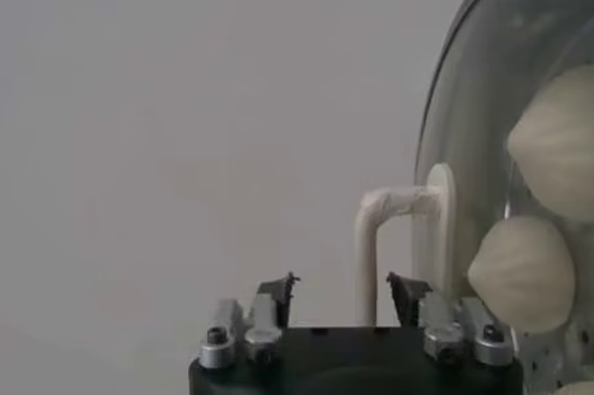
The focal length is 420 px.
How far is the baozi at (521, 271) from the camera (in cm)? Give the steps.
Real size ≈ 7.2 cm
Edge pixels: (521, 217), (521, 329)
Apparent size = 329 − 217 = 112 px
Depth = focal length × real size / apparent size = 420 × 7.2 / 112 = 27.0 cm
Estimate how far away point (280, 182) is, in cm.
51.9
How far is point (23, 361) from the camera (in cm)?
50.3
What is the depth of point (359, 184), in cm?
52.2
